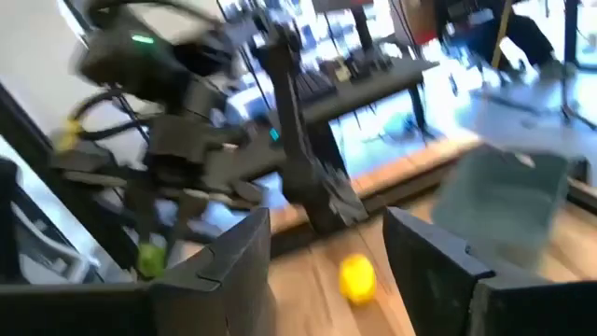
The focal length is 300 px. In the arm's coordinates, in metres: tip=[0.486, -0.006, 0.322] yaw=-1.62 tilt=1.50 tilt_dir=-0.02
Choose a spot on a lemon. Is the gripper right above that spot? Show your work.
Lemon: at (356, 277)
Spot straight below the gripper: below the image
Error right in the image ≈ -0.033 m
Error up in the image ≈ 0.248 m
Image right, in the arm's axes = (cos(yaw), sin(yaw)) = (cos(-1.62), sin(-1.62)) = (-0.049, -0.999)
Image up, in the arm's axes = (-sin(yaw), cos(yaw)) = (0.999, -0.049)
Move = error right × image right + error up × image up = -0.033 × (-0.049, -0.999) + 0.248 × (0.999, -0.049) = (0.249, 0.021) m
Goal = tip + move = (0.486, -0.006) + (0.249, 0.021) = (0.735, 0.015) m
Distance to move = √(0.249² + 0.021²) = 0.250 m
Lined up (within 0.02 m)? 0.250 ≥ 0.02, so no
